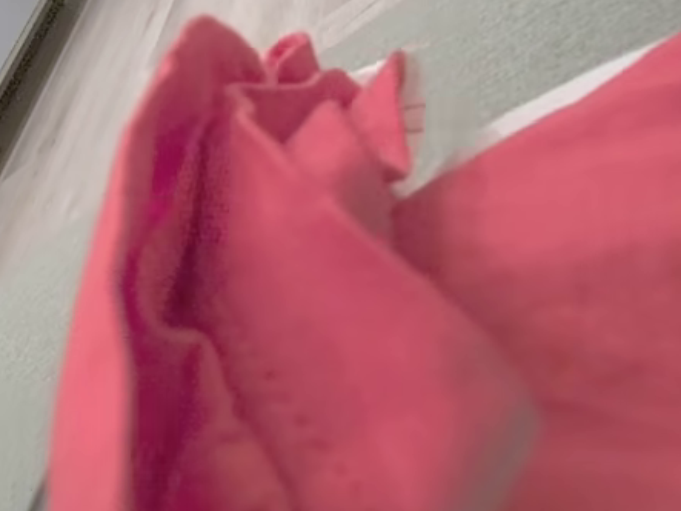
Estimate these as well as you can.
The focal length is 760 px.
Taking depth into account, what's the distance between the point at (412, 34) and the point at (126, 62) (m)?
Approx. 1.73 m.
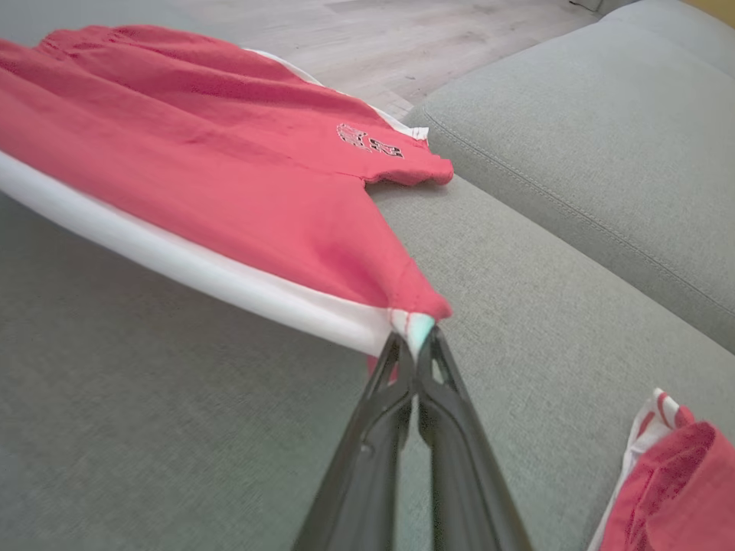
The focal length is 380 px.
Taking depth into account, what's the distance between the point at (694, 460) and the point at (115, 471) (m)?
Approx. 0.26 m.
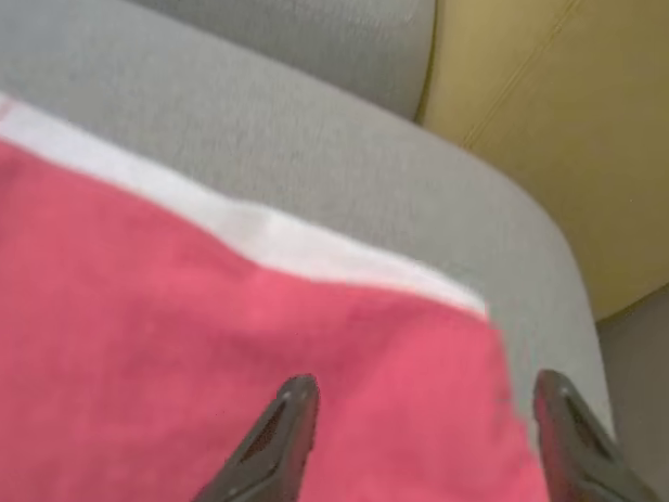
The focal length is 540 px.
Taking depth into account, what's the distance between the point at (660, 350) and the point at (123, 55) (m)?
Approx. 0.52 m.
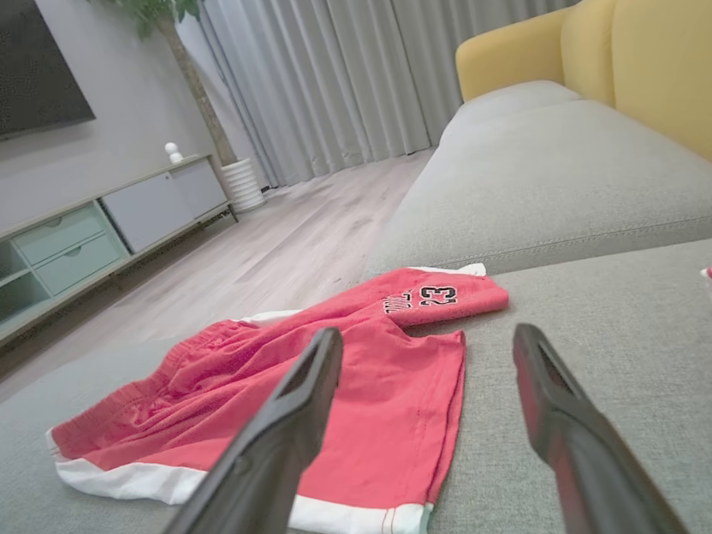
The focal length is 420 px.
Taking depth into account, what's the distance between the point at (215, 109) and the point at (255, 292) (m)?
Approx. 2.43 m.
